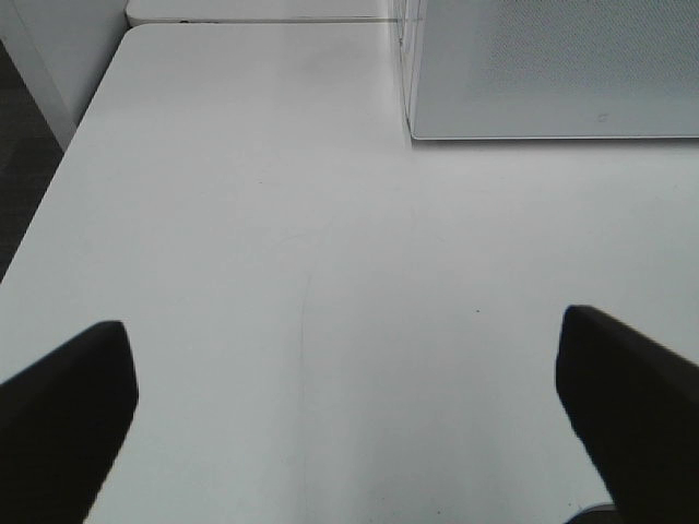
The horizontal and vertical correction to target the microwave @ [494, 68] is 13.2 centimeters to the right and 4.4 centimeters up.
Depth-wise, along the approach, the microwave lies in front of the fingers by 38.4 centimeters.
